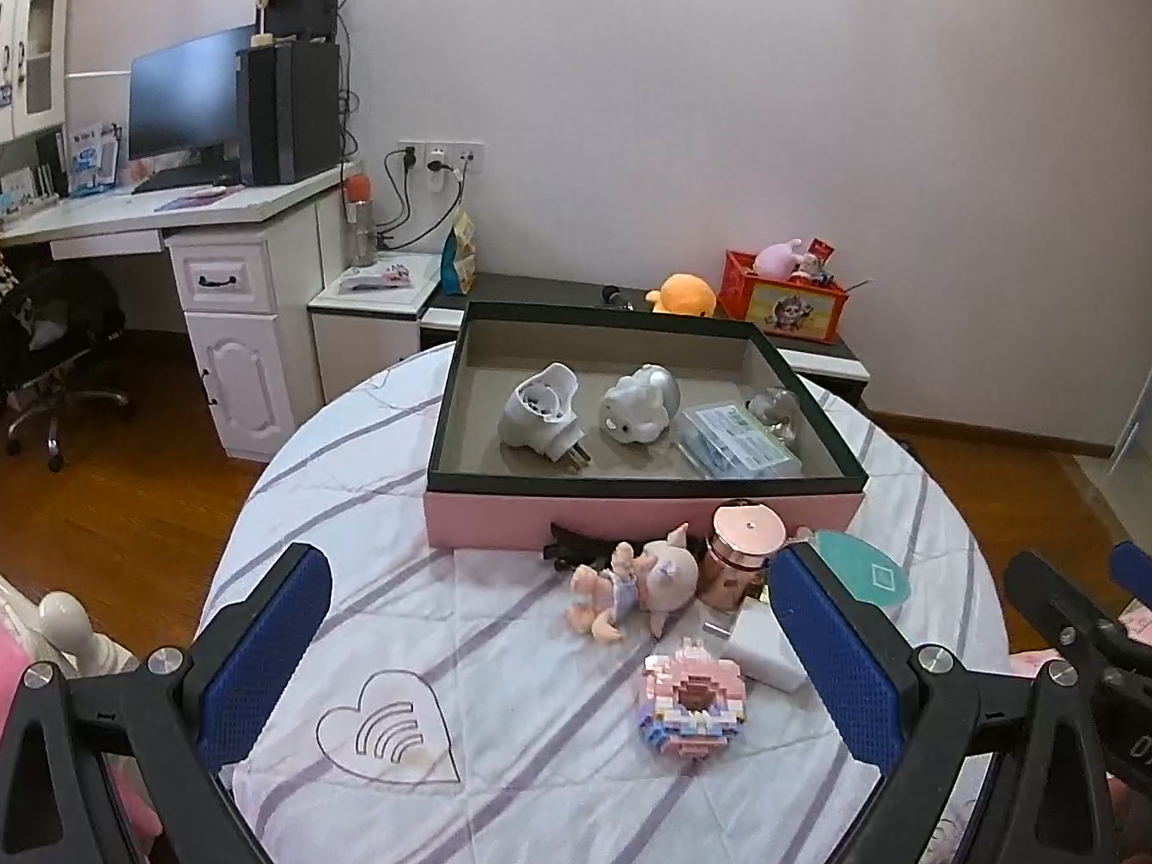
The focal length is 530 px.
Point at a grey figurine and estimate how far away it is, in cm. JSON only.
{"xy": [639, 404], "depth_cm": 37.5}
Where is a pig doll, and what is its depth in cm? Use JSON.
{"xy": [634, 584], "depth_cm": 26.5}
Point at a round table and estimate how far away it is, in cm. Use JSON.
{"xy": [385, 430], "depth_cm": 39.3}
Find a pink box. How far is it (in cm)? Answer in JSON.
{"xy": [644, 507], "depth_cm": 29.2}
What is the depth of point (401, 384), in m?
0.450
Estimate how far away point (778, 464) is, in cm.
34.0
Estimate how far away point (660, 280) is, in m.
1.524
